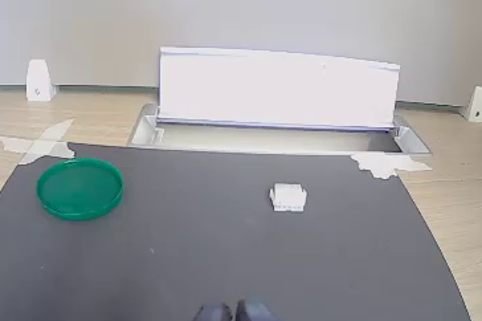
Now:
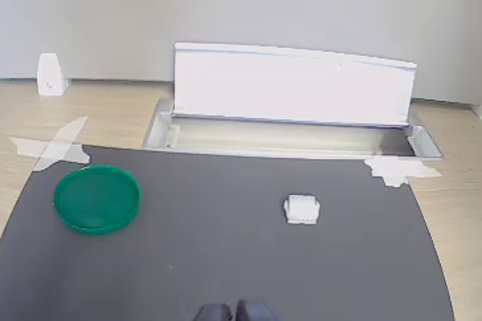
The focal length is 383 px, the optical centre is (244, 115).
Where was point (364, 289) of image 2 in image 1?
[361, 274]
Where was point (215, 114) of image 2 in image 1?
[199, 118]
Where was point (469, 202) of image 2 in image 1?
[462, 192]
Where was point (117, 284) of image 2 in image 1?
[97, 268]
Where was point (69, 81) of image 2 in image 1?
[57, 88]
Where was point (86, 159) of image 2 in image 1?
[71, 155]
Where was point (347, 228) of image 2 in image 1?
[337, 216]
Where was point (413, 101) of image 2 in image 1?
[398, 104]
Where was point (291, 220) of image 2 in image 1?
[278, 208]
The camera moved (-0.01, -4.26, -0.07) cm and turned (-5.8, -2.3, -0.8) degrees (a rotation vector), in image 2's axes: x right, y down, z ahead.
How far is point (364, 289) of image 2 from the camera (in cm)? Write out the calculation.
Match in image 1: (361, 274)
Lens distortion: too large to triangulate
Depth ≈ 24.4 cm
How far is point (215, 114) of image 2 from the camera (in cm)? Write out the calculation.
Match in image 1: (199, 118)
Lens distortion: small
Without the rotation = (199, 118) rotated by (5.8, 2.3, 0.8) degrees = (215, 79)
Shift in y = 79 - 114 = -35 px
Pixels from centre = 79 - 115 = -36 px
Depth = (focal length · move down - pixels from centre · move ahead) / shift = (383 · (-4.26) - (-36) · (-0.07)) / (-35) = (-1631.58 - 2.52) / (-35) = -1634.1 / (-35) = 46.7 cm
